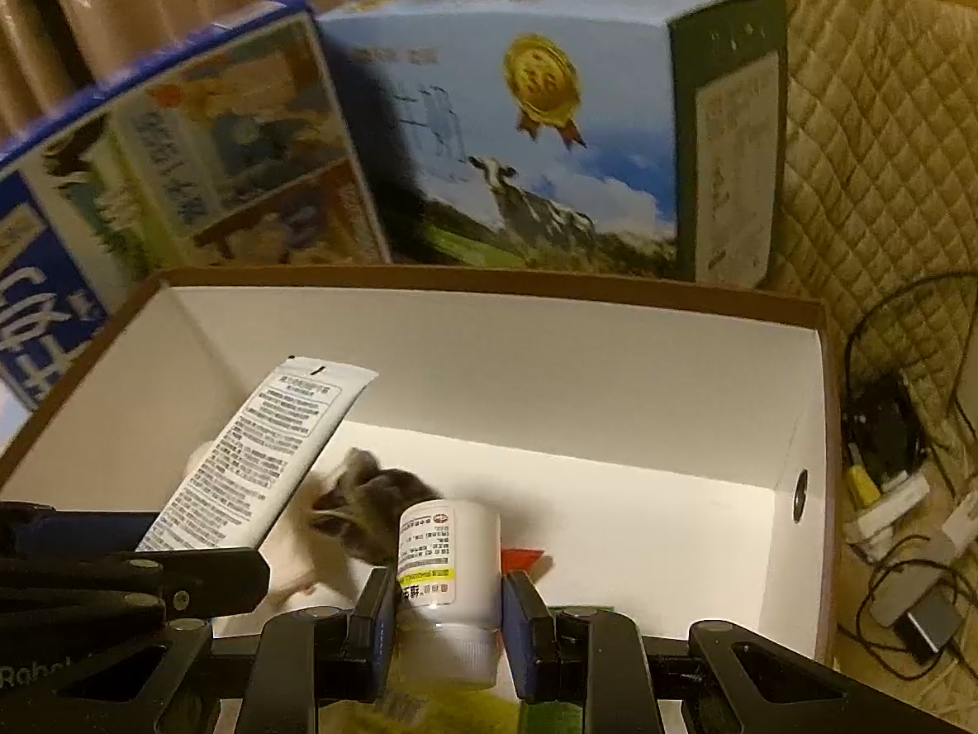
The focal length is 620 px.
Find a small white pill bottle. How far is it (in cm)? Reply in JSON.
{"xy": [447, 621], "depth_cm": 13.1}
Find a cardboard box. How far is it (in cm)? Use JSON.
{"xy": [217, 150], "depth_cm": 31.4}
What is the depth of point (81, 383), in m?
0.289
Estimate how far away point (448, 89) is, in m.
0.305
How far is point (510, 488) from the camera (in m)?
0.313
